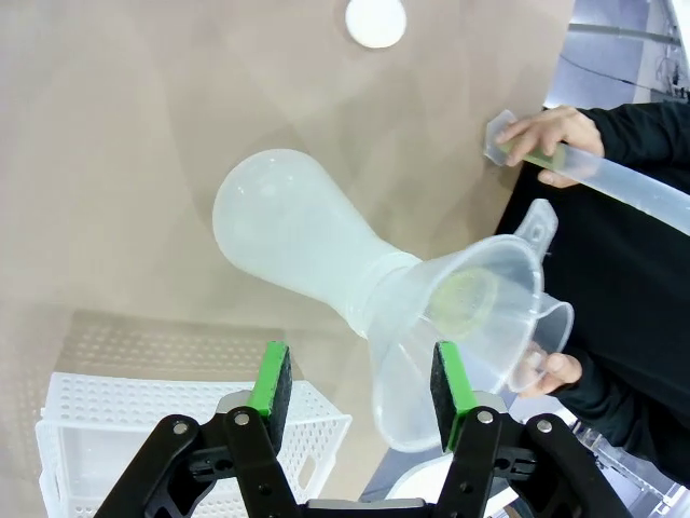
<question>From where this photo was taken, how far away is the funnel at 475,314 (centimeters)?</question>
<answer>18.9 cm</answer>
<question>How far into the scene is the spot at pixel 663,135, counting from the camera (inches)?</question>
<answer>14.2 in</answer>
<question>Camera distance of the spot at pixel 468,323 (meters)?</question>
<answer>0.191 m</answer>
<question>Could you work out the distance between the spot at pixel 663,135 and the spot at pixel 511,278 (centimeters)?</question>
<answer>41.7 cm</answer>
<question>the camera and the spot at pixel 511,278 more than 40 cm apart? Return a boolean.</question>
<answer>false</answer>
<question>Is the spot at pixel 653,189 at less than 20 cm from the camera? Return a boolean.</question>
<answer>false</answer>
